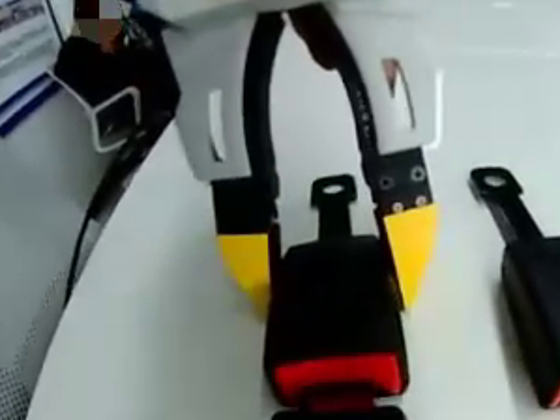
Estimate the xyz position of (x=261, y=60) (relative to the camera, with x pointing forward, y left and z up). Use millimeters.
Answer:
(148, 8, 59)

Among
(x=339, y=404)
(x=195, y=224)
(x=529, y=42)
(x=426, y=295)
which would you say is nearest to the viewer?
(x=339, y=404)

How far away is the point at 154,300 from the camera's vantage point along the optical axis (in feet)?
0.689

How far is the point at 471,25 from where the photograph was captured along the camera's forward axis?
0.567 metres

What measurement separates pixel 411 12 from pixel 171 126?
1.145 feet

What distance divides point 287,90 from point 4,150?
0.285 metres

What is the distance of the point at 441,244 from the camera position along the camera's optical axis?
18.8cm

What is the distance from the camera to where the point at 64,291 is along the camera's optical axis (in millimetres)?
256

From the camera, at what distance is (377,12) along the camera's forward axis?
0.406 feet

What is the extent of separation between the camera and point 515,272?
138 mm

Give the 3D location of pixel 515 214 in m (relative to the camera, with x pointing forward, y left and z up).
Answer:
(0.184, -0.124, 0.003)

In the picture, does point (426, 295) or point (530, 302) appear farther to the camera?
point (426, 295)

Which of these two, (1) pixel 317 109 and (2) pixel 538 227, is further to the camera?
(1) pixel 317 109

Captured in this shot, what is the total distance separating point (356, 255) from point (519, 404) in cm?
9.0

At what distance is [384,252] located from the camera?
0.513 feet

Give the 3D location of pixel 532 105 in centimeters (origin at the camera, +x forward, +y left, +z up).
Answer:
(29.6, -21.9, 10.7)

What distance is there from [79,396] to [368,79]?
0.649ft

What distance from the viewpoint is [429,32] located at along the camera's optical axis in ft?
1.773

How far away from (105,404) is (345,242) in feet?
0.457

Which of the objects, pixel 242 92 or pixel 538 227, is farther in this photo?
pixel 538 227

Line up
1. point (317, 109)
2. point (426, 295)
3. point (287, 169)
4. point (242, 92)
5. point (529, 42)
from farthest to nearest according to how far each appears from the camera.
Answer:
1. point (529, 42)
2. point (317, 109)
3. point (287, 169)
4. point (426, 295)
5. point (242, 92)

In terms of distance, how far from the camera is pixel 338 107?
0.353m

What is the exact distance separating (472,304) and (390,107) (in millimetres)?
92
